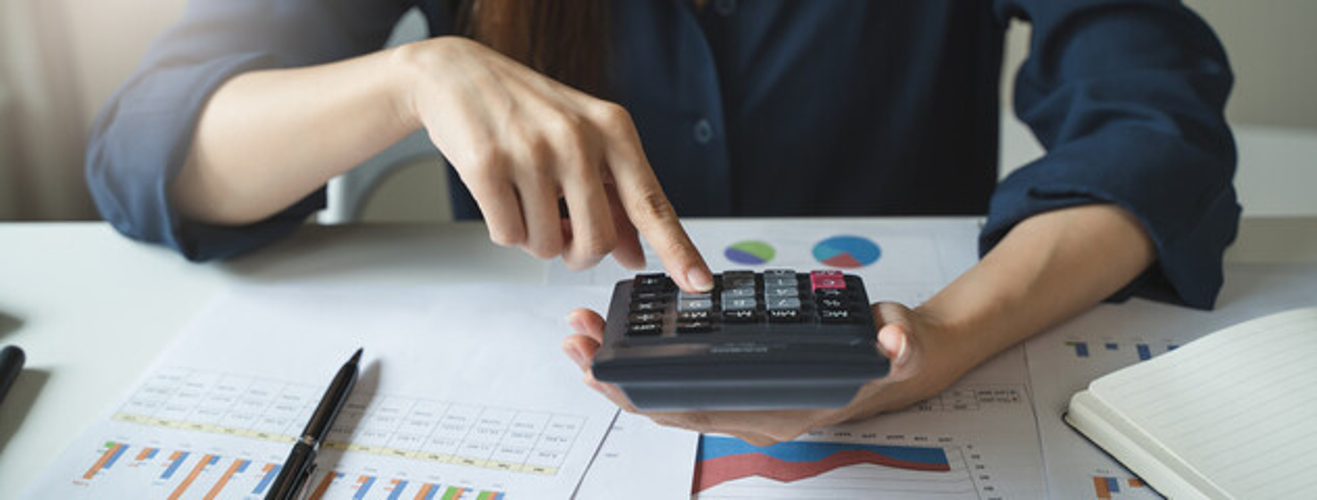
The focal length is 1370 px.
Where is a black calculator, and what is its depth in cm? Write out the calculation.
Position in the image: (740, 342)
Edge pixels: (601, 346), (876, 338)
Apparent span = √((876 − 601)² + (346 − 338)²) = 275 px
Actual span ≈ 10.5 cm
Distance = focal length × actual span / apparent span = 1370 × 10.5 / 275 = 52.3 cm
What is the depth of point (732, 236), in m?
0.775
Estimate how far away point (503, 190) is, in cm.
58.6
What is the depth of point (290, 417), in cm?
60.8
